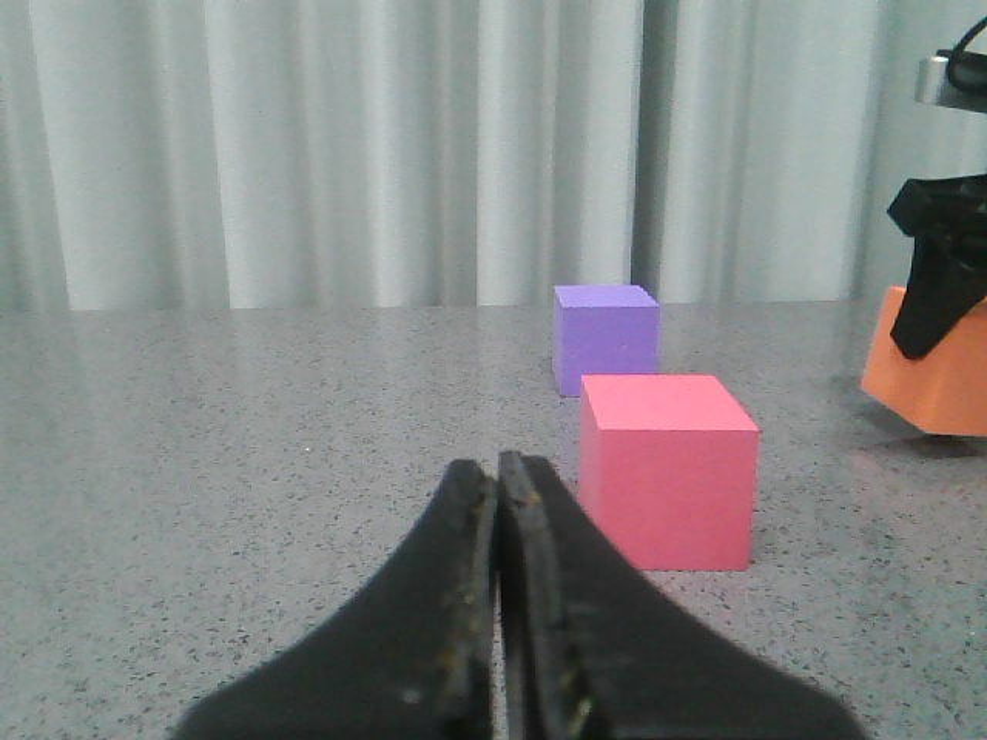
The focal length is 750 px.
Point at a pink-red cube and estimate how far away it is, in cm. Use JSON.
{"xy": [666, 440], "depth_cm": 28.6}
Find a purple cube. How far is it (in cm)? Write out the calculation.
Position in the image: (605, 322)
Endpoints: (554, 340), (657, 340)
Size in the image = 657 − 554 = 103 px
Real size ≈ 6.5 cm
Depth = focal length × real size / size in the image = 750 × 6.5 / 103 = 47.3 cm
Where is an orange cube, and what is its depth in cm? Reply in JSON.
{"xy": [936, 392], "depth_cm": 38.8}
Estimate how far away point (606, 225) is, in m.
0.710
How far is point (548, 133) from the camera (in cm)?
69.8
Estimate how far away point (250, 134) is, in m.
0.673
